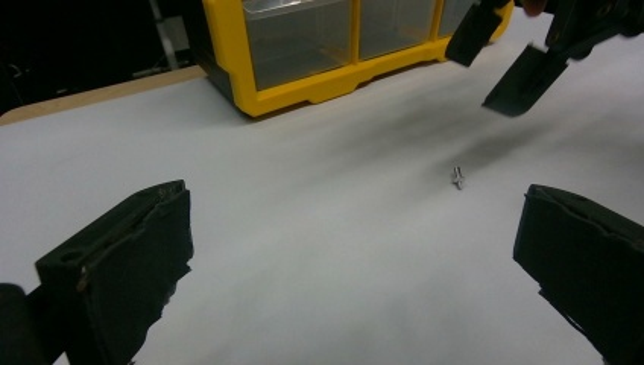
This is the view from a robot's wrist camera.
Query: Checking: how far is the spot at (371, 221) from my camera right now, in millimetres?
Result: I'd estimate 221 millimetres.
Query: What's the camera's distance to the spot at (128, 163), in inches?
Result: About 10.8 inches from the camera.
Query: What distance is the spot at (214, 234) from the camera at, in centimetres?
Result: Somewhere near 21.4 centimetres.
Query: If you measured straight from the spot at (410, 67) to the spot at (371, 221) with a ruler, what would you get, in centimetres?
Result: Approximately 26.3 centimetres.
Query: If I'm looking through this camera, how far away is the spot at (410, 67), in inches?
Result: I'd say 16.1 inches.
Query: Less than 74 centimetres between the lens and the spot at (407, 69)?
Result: Yes.
